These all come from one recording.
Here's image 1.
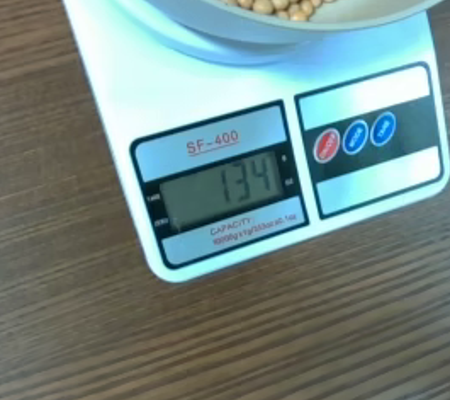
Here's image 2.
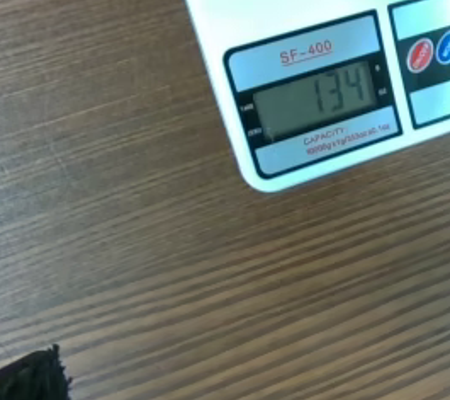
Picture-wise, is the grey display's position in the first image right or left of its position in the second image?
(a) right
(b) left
(b) left

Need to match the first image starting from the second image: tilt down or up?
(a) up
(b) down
(a) up

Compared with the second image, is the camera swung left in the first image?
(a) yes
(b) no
(b) no

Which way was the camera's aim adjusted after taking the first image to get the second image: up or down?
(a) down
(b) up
(a) down

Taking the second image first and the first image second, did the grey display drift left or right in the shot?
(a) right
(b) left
(b) left

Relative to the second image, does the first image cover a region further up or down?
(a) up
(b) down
(a) up

